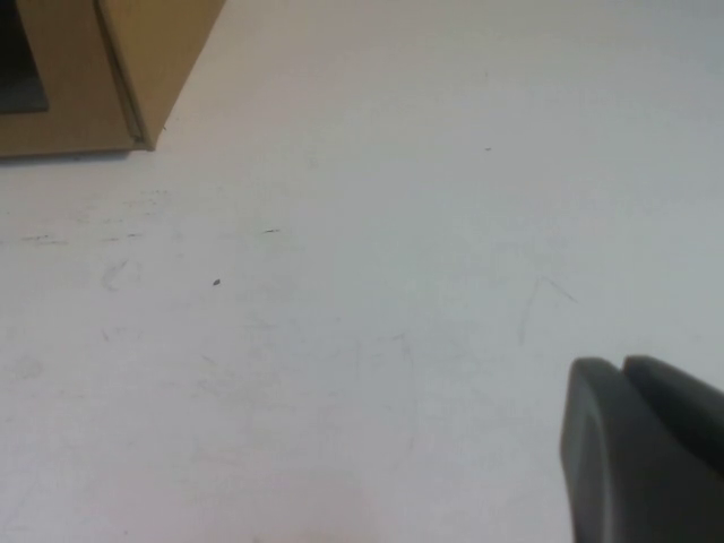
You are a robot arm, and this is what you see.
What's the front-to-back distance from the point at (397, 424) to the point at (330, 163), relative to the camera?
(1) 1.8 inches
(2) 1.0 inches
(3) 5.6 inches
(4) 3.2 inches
3

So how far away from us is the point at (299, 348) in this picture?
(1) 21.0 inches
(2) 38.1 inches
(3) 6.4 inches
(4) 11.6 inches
4

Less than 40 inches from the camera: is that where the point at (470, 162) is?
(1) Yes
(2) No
1

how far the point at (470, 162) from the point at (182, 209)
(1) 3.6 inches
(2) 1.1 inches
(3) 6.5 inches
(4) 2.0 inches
3

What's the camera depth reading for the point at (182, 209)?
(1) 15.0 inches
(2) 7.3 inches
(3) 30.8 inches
1

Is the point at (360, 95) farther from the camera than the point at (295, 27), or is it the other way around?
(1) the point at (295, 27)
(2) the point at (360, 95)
1

